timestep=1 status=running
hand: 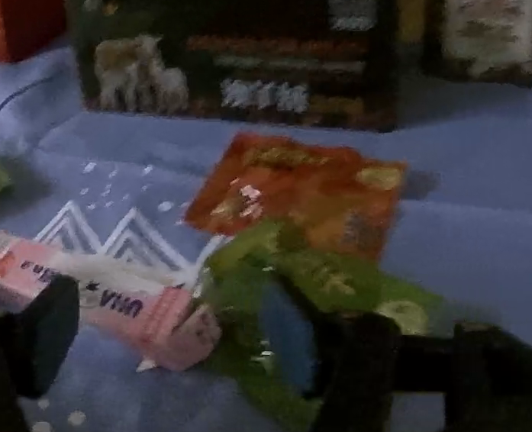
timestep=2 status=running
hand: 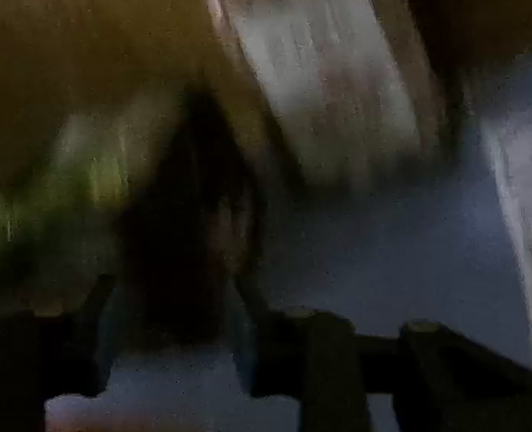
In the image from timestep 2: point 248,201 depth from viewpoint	28.9 cm
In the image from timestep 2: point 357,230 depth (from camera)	25.2 cm
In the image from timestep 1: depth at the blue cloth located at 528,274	21.0 cm
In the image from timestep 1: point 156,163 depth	28.8 cm
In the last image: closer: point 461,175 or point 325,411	point 325,411
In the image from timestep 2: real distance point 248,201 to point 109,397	11.8 cm
